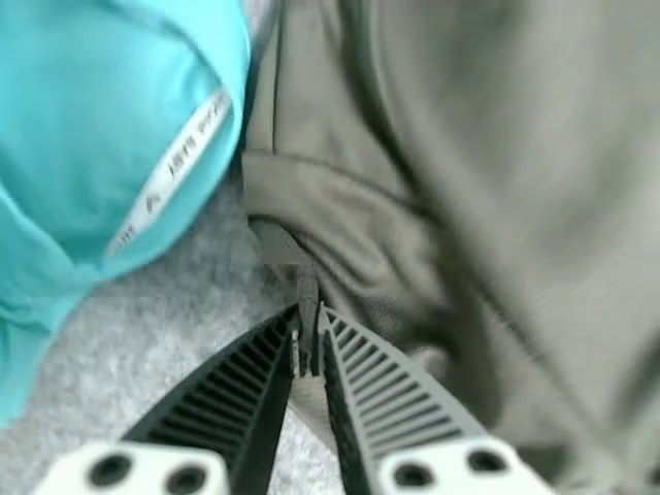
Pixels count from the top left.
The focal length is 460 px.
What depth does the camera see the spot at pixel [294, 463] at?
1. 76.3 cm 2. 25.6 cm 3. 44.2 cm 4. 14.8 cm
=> 4
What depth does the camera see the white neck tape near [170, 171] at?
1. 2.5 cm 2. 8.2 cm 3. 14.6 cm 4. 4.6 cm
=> 3
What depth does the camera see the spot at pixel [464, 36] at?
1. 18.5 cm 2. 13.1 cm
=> 2
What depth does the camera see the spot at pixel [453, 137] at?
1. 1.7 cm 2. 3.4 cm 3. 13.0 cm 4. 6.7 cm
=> 3
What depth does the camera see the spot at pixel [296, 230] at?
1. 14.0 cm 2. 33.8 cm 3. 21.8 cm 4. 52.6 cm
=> 1
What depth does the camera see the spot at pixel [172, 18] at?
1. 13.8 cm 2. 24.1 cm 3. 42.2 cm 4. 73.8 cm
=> 1
